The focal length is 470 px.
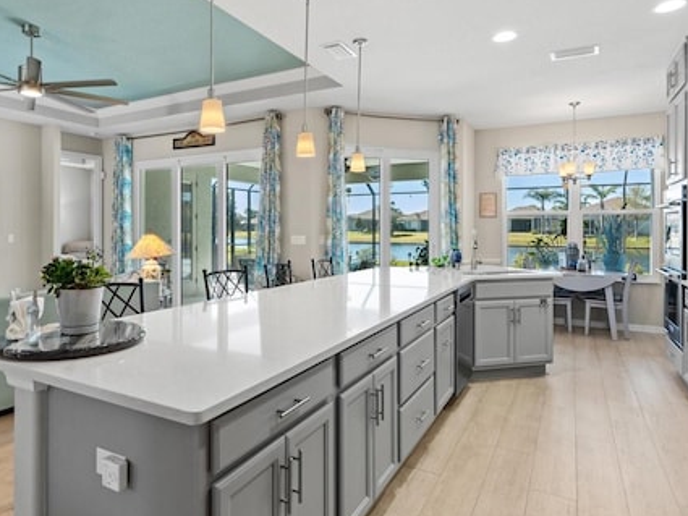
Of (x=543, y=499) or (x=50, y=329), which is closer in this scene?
(x=50, y=329)

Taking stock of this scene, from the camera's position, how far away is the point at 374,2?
3081 mm

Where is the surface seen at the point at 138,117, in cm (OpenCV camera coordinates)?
(-292, -200, 633)

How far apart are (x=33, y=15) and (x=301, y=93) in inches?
104

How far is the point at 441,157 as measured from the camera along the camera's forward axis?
6319mm

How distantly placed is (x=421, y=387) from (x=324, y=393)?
4.05 ft

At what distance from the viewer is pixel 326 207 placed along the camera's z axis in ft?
19.2

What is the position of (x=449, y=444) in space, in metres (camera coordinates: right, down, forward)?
(0.63, 1.13, 3.07)

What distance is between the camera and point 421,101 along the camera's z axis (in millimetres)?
5533

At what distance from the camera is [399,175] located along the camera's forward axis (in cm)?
638

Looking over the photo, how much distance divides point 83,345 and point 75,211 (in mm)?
7101

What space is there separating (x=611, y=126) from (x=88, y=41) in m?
6.30

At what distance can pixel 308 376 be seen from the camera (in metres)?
1.62

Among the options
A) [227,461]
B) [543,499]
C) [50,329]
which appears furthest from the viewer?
[543,499]

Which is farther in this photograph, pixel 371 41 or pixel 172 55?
pixel 172 55

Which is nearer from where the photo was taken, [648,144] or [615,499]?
[615,499]

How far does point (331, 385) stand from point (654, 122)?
6.35 metres

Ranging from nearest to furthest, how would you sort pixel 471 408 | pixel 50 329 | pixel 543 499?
pixel 50 329, pixel 543 499, pixel 471 408

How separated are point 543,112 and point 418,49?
2.88 metres

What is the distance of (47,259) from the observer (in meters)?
6.30

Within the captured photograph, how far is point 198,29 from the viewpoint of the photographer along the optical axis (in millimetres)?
3868

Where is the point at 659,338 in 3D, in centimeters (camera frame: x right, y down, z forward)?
(367, 93, 609)

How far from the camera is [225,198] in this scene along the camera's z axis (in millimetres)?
6556
